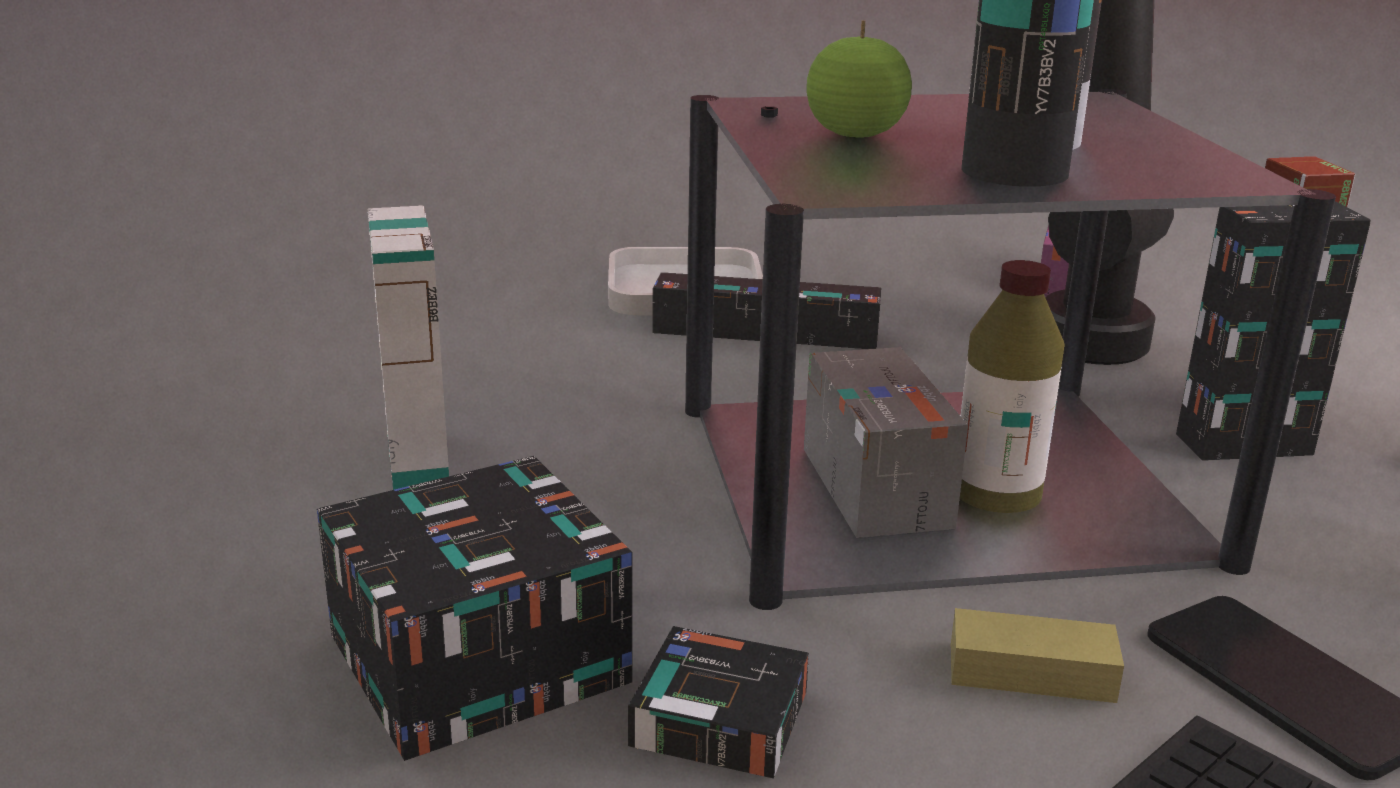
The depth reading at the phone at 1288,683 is 71 cm.
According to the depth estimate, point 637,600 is 78 cm from the camera.
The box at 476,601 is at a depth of 64 cm.
